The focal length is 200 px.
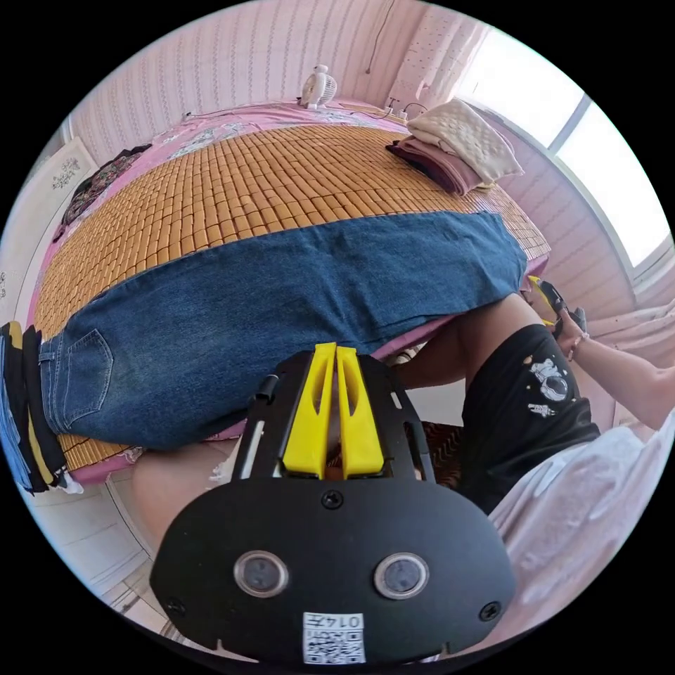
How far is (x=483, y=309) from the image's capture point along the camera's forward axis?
12.50 inches

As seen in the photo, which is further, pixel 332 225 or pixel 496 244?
pixel 496 244

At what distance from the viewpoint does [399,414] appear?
0.255 ft

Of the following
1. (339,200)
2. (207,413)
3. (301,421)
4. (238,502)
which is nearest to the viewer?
(238,502)

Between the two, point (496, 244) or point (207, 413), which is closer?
point (207, 413)

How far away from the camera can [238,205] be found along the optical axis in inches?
11.02

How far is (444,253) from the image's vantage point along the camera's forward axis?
0.293 meters

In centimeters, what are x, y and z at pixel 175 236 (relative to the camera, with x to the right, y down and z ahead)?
(-28.4, -18.6, 23.9)

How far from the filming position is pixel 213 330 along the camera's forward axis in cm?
20.1

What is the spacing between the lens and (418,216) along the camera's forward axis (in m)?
0.307

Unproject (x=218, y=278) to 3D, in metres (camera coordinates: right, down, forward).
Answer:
(-0.157, -0.085, 0.219)

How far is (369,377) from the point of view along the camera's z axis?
97 millimetres

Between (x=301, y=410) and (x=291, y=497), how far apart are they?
0.037 m

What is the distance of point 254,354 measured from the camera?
7.89 inches

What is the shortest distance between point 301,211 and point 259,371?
271 mm

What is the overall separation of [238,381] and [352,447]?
166 mm

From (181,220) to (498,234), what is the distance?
72.3 cm

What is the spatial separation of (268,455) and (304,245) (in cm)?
26.0

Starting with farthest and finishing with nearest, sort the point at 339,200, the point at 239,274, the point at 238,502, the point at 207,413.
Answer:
the point at 339,200
the point at 239,274
the point at 207,413
the point at 238,502

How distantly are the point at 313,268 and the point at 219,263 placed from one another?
129 mm

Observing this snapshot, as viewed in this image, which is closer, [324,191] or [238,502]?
[238,502]

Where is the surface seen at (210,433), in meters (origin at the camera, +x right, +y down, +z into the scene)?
(-0.140, 0.097, 0.175)

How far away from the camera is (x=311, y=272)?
23.9 cm
